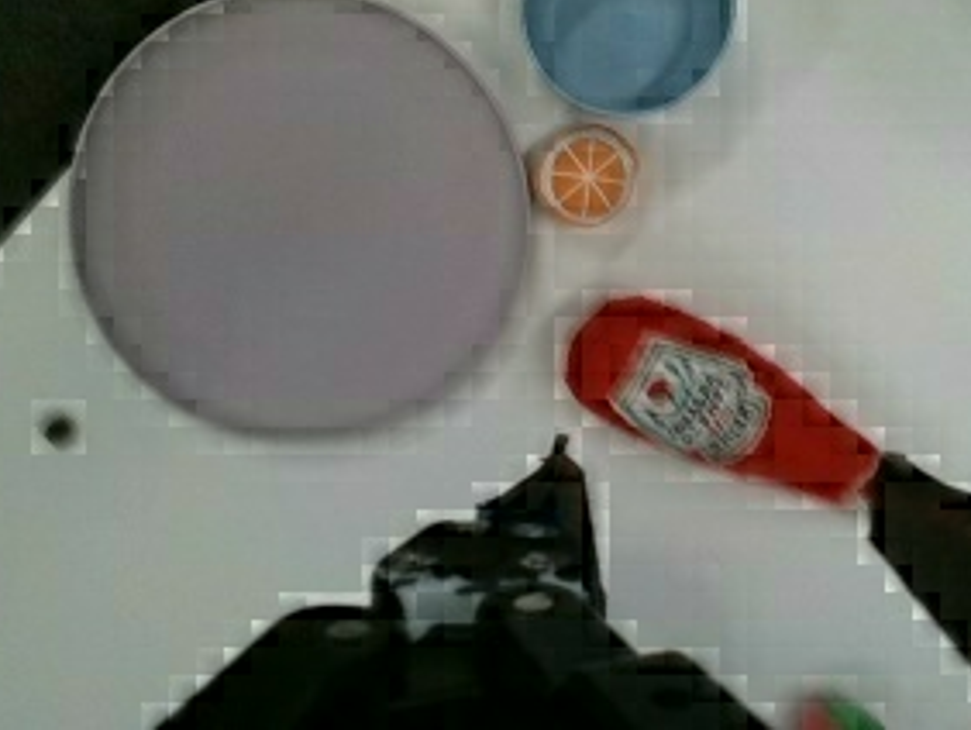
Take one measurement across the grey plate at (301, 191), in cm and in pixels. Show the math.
True size ≈ 22.9 cm
Edge pixels: (74, 208), (525, 208)
Apparent size = 525 - 74 = 451 px
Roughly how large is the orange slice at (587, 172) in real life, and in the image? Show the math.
True size ≈ 5.3 cm
Edge pixels: (559, 216), (614, 132)
Apparent size = sqrt((614 - 559)^2 + (216 - 132)^2) = 100 px
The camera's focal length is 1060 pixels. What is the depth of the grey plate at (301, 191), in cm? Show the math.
Depth = focal length * true size / apparent size = 1060 * 22.9 / 451 = 53.8 cm
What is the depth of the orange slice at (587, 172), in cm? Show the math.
Depth = focal length * true size / apparent size = 1060 * 5.3 / 100 = 56.2 cm
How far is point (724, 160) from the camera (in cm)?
59.1
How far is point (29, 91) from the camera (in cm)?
128.0
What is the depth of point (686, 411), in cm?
54.3
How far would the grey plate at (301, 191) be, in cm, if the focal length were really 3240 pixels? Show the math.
Depth = focal length * true size / apparent size = 3240 * 22.9 / 451 = 164.5 cm
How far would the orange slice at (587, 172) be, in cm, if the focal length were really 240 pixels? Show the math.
Depth = focal length * true size / apparent size = 240 * 5.3 / 100 = 12.7 cm
